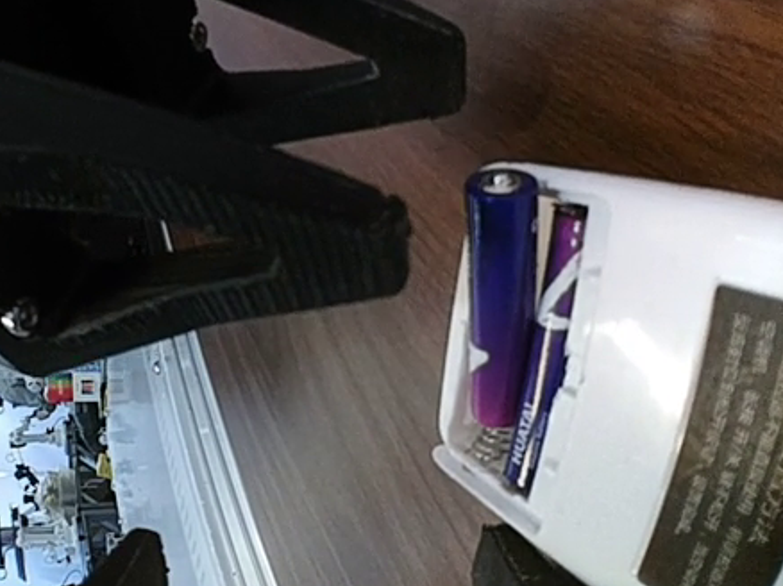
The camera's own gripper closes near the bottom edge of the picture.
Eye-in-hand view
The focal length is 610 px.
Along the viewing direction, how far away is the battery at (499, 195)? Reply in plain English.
Seen from the camera, the battery at (499, 195) lies at a depth of 3.0 in.
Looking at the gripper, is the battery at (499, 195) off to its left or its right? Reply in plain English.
With the gripper as reference, the battery at (499, 195) sits to the right.
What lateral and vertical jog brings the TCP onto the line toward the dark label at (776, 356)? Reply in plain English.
Relative to where the gripper currently aims, the dark label at (776, 356) lies 1.7 in to the right and 2.3 in up.
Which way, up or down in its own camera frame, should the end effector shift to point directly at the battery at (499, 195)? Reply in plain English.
Seen from the hand camera, aiming at the battery at (499, 195) calls for a shift up.
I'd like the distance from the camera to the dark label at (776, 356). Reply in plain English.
The picture puts the dark label at (776, 356) at a depth of 1.8 in.
